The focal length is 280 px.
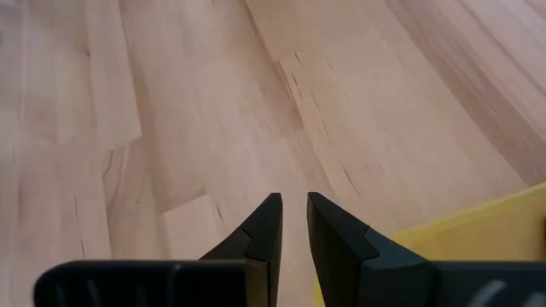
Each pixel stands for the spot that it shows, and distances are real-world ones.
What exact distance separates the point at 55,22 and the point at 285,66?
0.317m

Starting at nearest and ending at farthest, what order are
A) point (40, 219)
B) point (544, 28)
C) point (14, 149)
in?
point (544, 28)
point (40, 219)
point (14, 149)

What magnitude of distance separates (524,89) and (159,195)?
28.6 cm

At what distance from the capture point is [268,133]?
0.228 meters

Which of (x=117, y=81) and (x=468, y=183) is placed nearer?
(x=468, y=183)

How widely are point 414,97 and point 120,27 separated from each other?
0.319 m

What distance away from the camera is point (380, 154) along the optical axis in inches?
7.94

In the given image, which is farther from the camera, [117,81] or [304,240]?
[117,81]

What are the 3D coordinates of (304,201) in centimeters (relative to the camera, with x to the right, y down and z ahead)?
(2.5, 3.4, 20.2)

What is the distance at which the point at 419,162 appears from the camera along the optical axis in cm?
19.4

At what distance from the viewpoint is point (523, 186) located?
17.5cm

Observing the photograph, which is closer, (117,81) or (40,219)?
(40,219)

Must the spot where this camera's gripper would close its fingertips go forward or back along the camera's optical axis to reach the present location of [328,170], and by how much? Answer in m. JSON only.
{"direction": "forward", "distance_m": 0.097}

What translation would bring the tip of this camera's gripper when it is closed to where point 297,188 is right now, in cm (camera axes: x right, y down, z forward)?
(0.9, 0.6, 9.8)

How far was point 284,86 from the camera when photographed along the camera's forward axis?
24.0 centimetres

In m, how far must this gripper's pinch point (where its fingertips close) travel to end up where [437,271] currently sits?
0.074

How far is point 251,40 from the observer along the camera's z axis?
266 mm

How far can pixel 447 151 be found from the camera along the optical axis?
0.630 ft

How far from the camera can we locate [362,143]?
20.8cm

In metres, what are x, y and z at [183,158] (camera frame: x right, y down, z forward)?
(-0.075, 0.003, 0.238)

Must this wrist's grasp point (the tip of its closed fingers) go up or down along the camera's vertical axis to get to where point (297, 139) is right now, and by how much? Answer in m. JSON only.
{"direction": "up", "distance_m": 0.031}

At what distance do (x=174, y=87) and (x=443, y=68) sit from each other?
0.767ft

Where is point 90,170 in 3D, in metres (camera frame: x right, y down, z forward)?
(-0.167, 0.015, 0.255)

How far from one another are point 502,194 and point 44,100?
427mm

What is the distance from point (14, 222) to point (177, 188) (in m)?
0.167

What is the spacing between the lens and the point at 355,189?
197mm

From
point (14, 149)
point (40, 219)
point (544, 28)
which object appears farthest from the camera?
point (14, 149)
